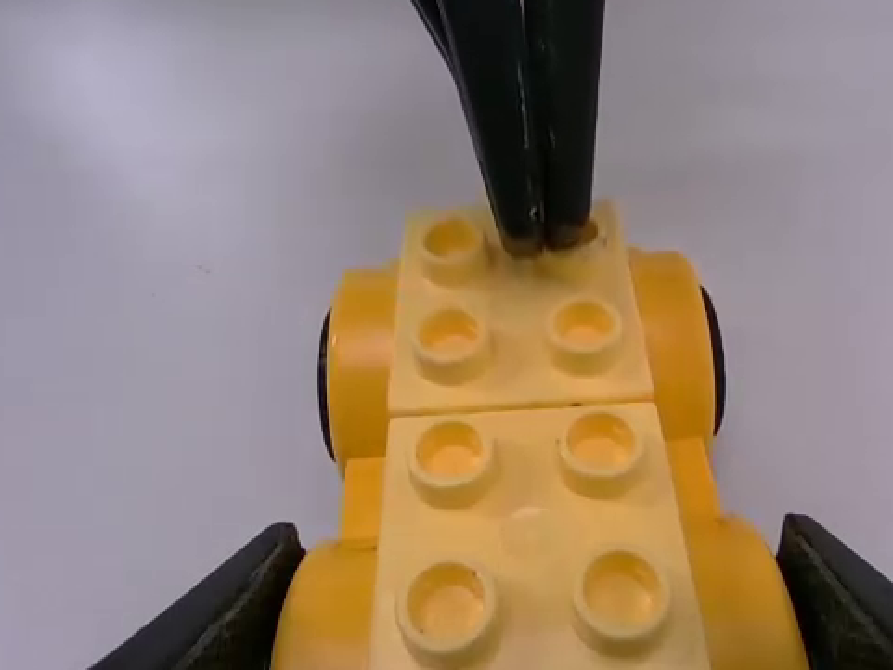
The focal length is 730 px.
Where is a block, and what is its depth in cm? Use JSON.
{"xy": [535, 607], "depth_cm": 6.9}
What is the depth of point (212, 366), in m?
0.141
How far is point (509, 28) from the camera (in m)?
0.078
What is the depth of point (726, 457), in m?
0.124
